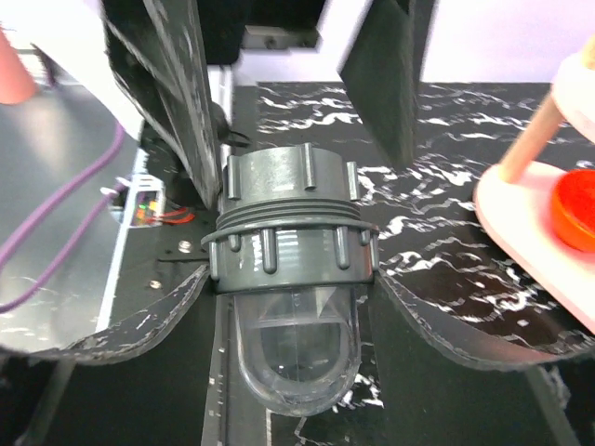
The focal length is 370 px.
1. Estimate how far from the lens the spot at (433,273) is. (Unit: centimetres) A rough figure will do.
44 cm.
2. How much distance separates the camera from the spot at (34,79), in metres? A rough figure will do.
0.59 m.
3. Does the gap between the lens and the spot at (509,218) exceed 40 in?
Nope.
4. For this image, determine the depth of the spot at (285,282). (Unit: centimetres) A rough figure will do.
11 cm.
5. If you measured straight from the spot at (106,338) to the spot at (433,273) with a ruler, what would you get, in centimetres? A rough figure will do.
41 cm.
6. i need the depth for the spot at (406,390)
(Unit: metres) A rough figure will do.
0.10 m.
